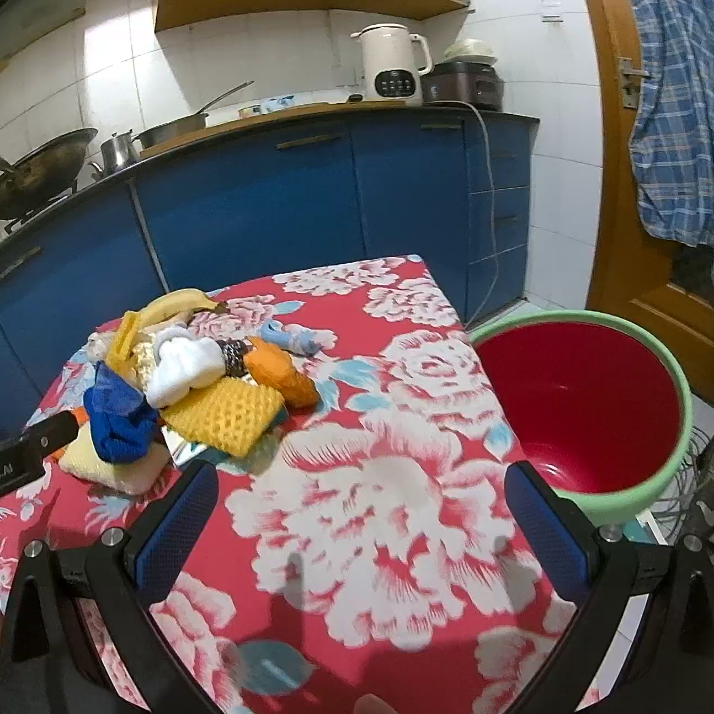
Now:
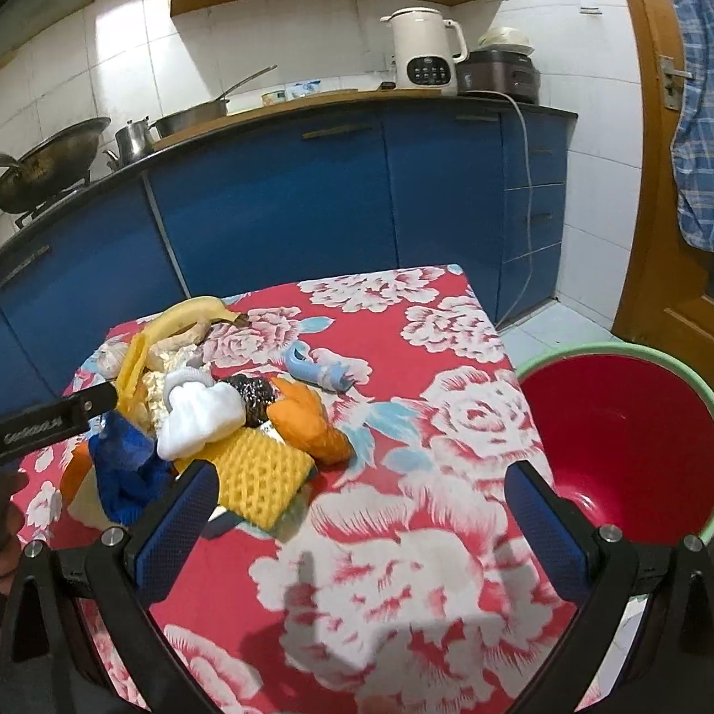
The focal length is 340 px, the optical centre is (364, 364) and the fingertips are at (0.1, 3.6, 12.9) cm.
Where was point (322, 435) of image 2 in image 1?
[291, 375]
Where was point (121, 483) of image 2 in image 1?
[112, 426]
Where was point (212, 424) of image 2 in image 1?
[197, 370]
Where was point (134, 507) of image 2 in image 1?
[124, 445]
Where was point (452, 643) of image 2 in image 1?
[417, 557]
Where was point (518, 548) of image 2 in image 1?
[473, 469]
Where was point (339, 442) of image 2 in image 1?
[306, 385]
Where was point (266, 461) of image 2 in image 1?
[242, 399]
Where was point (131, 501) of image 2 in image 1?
[121, 441]
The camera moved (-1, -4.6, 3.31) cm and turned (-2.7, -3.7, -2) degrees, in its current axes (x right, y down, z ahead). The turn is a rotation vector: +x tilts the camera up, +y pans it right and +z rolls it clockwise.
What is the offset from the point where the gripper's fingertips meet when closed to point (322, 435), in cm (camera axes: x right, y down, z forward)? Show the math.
In image 1: (291, 375)
Lens distortion: small
Without the rotation = (291, 375) rotated by (2.7, 3.7, 2) degrees = (314, 357)
Shift in y = 357 - 435 = -78 px
Pixels from centre = 357 - 364 = -7 px
Depth = (focal length · move down - pixels from centre · move ahead) / shift = (340 · (-4.6) - (-7) · 3.31) / (-78) = (-1564 - (-23.17)) / (-78) = -1540.83 / (-78) = 19.8 cm
Right of the camera = (x - centre x) · depth / focal length = (322 - 364) · 19.8 / 340 = -2.4 cm
Down from the camera = (y - centre y) · depth / focal length = (435 - 364) · 19.8 / 340 = 4.1 cm
Offset = (right, down, depth) - fingertips = (-2.4, 4.1, 19.8) - (0.1, 3.6, 12.9) = (-2.5, 0.5, 6.9) cm
Between the fingers? no
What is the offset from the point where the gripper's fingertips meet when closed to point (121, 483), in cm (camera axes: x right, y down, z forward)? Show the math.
In image 1: (112, 426)
Lens distortion: too large to triangulate
Estimated depth ≈ 15.6 cm
Right of the camera ≈ -14.6 cm
Down from the camera ≈ 7.1 cm
Offset = (right, down, depth) - fingertips = (-14.6, 7.1, 15.6) - (0.1, 3.6, 12.9) = (-14.7, 3.5, 2.7) cm
Between the fingers? no
